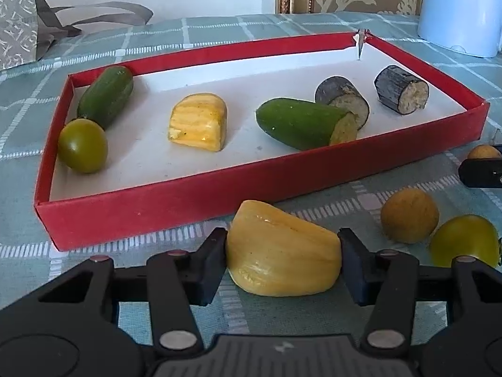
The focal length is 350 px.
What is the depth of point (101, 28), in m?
0.526
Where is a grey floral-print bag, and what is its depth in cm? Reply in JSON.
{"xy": [14, 22], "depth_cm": 35.8}
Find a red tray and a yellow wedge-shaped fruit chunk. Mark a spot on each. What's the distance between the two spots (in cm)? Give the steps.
Red tray: at (274, 67), depth ~ 35.7 cm
Yellow wedge-shaped fruit chunk: at (277, 253), depth ~ 13.2 cm
Difference in the image plane ~ 12.5 cm
Depth difference = 35.7 - 13.2 = 22.5 cm
Total distance = sqrt(difference in the image plane**2 + depth difference**2) = sqrt(12.5**2 + 22.5**2) = 25.7 cm
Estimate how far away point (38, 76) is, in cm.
35.8
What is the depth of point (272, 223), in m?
0.140
